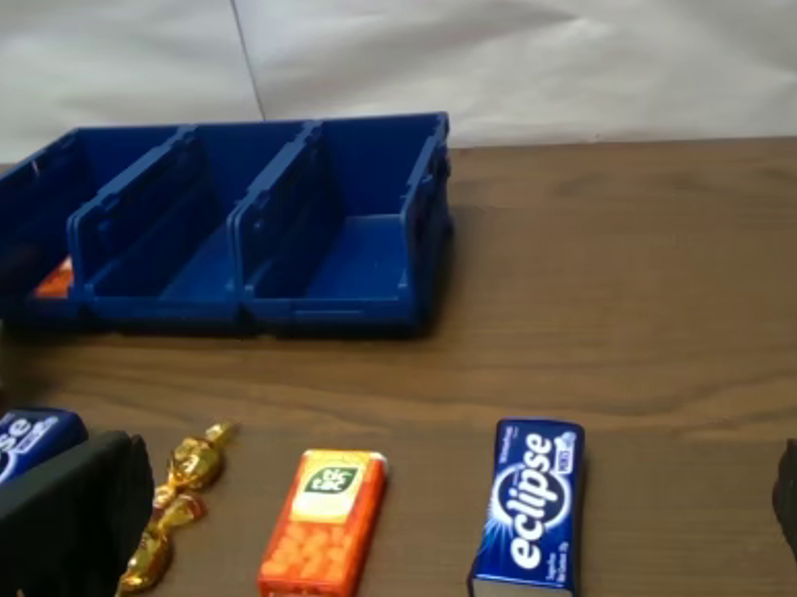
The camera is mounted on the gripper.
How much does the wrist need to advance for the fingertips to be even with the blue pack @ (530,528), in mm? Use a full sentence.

Counting only the direction the gripper points, the blue pack @ (530,528) is ahead of the jaw tips by 97 mm.

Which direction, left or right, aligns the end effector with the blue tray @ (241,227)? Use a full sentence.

To reach the blue tray @ (241,227), the hand has to go left.

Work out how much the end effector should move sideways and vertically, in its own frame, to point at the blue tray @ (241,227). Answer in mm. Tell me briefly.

It's 131 mm to the left and 100 mm down.

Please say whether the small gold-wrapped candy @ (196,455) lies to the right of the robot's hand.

No.

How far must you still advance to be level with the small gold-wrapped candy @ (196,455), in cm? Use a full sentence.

The gripper's remaining advance to be level with the small gold-wrapped candy @ (196,455) is 15.2 cm.

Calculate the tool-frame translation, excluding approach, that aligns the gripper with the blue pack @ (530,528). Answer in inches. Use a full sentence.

It's 0.8 in to the right and 5.6 in down in the gripper's frame.

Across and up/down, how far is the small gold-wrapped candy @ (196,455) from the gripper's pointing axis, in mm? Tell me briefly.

Go 131 mm to the left and 167 mm down.

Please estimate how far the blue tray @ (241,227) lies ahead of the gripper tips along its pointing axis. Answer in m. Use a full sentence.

Along the gripper's pointing direction, the blue tray @ (241,227) lies ahead of the fingertips by 0.254 m.

